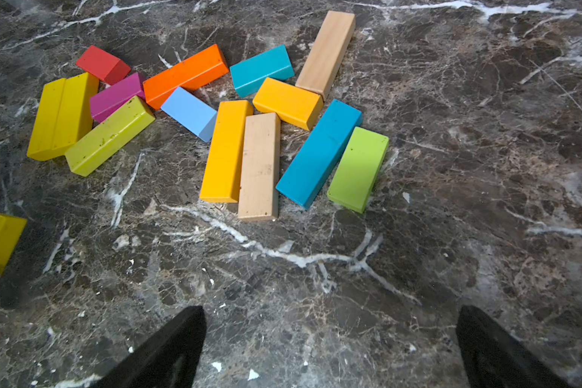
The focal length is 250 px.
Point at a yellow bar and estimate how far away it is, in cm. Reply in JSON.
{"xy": [220, 183], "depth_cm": 21.7}
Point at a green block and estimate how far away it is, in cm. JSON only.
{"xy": [356, 175], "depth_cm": 19.9}
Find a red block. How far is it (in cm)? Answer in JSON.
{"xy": [97, 62], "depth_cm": 30.1}
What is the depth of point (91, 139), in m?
0.261
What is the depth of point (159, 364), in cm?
7.0
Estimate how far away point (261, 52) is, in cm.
27.9
